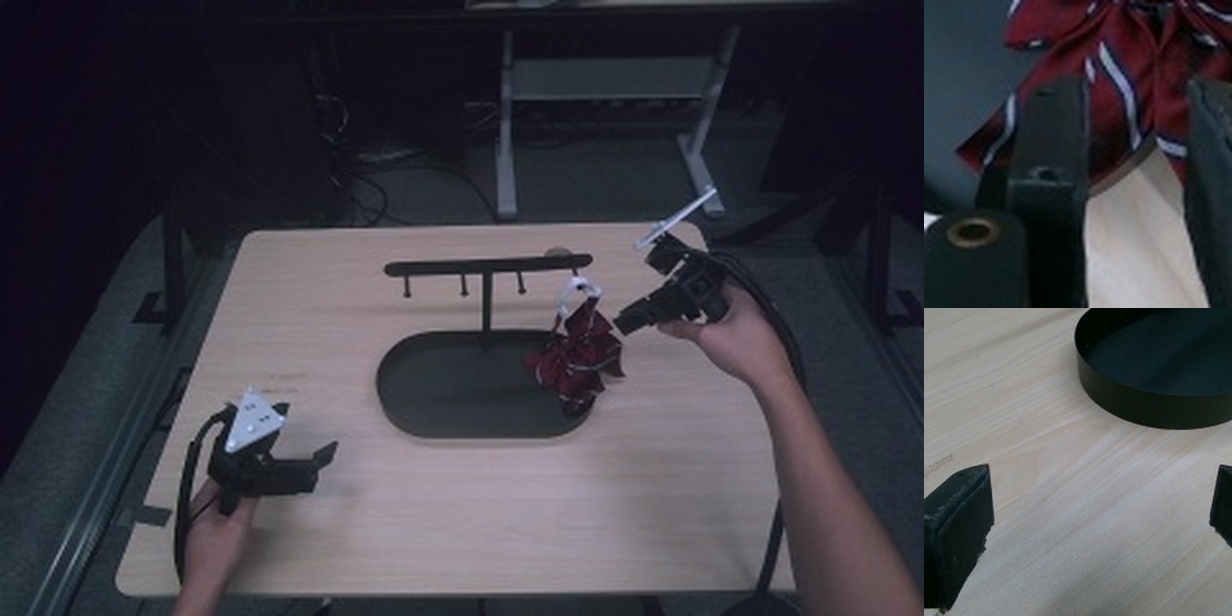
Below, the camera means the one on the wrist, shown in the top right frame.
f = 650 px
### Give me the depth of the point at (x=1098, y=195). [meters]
0.242 meters

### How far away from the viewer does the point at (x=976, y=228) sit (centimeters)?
7.5 centimeters

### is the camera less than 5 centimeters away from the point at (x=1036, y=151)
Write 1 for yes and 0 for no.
0

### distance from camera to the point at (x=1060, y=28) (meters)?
0.234 meters

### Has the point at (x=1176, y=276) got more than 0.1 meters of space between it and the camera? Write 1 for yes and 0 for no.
1

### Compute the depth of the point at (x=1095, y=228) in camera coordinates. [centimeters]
24.1 centimeters

